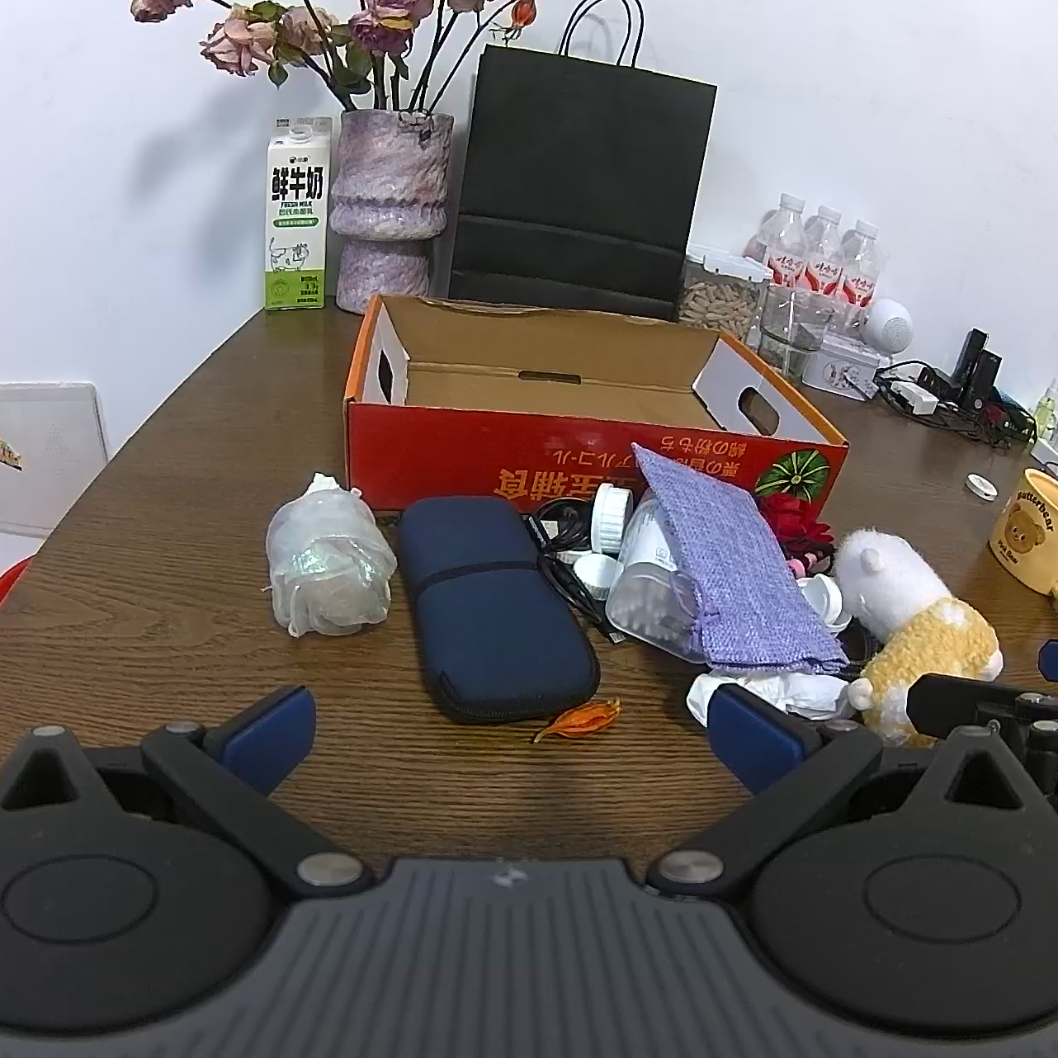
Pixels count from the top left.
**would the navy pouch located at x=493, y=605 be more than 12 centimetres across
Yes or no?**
No.

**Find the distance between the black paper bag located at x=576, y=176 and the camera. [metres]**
I'd estimate 0.58 metres.

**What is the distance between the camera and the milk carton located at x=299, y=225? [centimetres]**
About 61 centimetres.

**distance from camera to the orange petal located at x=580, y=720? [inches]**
I'd estimate 10 inches.

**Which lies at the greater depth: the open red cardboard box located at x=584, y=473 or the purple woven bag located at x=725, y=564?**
the open red cardboard box

